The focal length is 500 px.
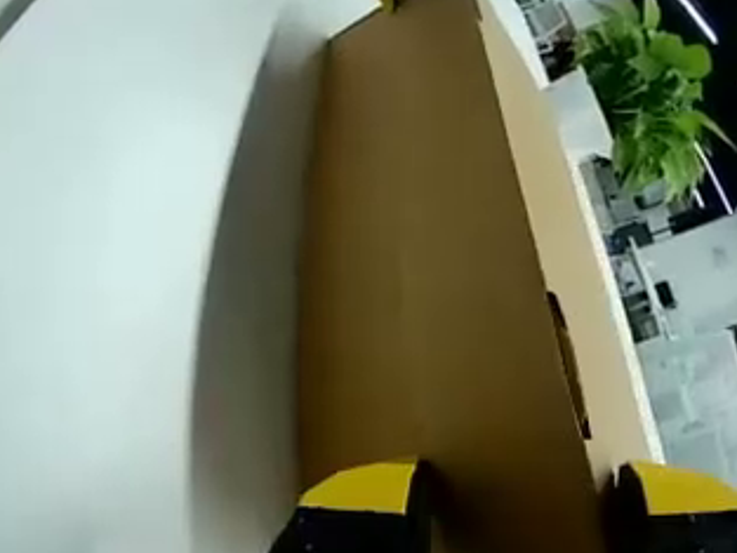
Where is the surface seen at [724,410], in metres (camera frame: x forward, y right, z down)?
(0.908, 0.802, 0.337)

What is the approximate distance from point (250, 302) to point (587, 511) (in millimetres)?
130

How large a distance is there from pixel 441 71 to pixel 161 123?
115 mm

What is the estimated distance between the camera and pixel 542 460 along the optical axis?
10.6 cm

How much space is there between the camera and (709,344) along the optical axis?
0.988 meters

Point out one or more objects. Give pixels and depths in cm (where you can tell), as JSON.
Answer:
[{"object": "white table", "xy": [69, 328]}, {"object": "green plant", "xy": [658, 104], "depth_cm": 64.4}]

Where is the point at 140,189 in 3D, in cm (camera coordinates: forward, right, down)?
(15.0, -7.7, -2.6)

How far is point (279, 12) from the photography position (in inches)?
9.93

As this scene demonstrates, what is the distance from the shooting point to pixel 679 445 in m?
0.923

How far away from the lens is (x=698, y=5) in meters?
3.546

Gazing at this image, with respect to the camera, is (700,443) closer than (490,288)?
No

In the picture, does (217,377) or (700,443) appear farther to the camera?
(700,443)

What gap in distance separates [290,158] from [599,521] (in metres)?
0.192

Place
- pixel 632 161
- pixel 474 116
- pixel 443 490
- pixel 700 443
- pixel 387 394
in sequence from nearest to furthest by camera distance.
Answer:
pixel 443 490 → pixel 387 394 → pixel 474 116 → pixel 632 161 → pixel 700 443

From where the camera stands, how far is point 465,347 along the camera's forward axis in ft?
0.436

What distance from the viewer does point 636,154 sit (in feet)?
2.299

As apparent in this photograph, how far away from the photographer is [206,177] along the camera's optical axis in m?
0.177

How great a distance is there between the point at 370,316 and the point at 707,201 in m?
5.209
